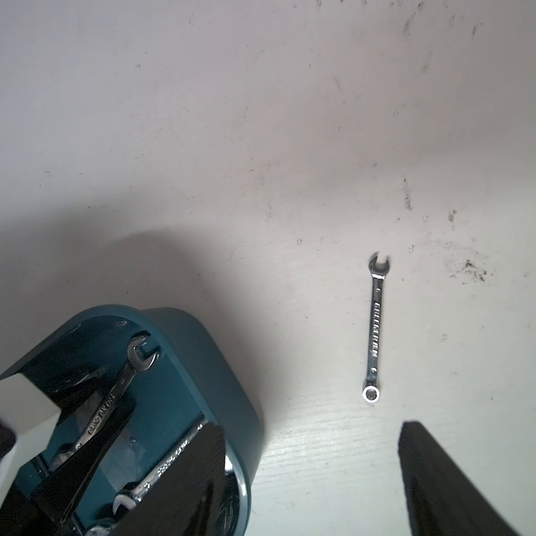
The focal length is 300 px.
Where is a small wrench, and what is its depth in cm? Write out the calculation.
Position in the image: (374, 329)
Endpoints: (373, 403), (379, 263)
Span in the image = √((379 − 373)² + (403 − 263)²) = 140 px
True span ≈ 9.7 cm
Depth = focal length × true span / span in the image = 300 × 9.7 / 140 = 20.8 cm
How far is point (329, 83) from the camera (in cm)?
22.2
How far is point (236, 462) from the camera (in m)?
0.167
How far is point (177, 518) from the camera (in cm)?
6.4
